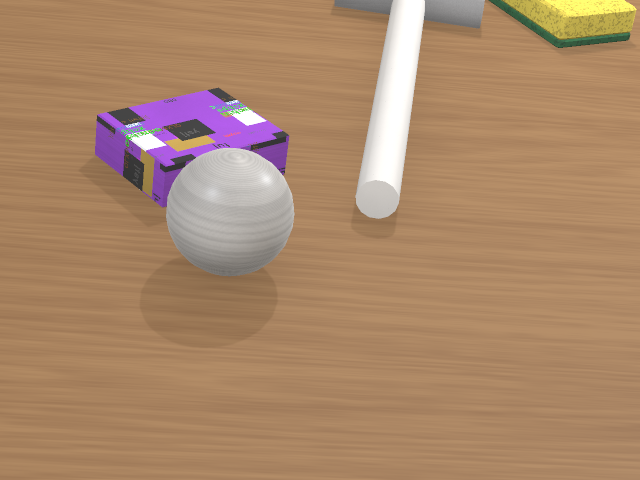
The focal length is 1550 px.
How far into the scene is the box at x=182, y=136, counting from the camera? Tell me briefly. The scene depth at the box at x=182, y=136 is 0.890 m.
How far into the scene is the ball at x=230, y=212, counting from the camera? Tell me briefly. The scene depth at the ball at x=230, y=212 is 0.776 m.
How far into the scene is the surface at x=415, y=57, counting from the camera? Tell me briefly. The scene depth at the surface at x=415, y=57 is 1.050 m.
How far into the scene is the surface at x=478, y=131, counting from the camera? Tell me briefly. The scene depth at the surface at x=478, y=131 is 1.009 m.
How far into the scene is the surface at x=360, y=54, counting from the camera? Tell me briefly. The scene depth at the surface at x=360, y=54 is 1.094 m.
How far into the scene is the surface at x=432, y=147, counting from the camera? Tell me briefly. The scene depth at the surface at x=432, y=147 is 0.980 m.
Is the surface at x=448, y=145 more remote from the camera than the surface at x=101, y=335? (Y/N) Y
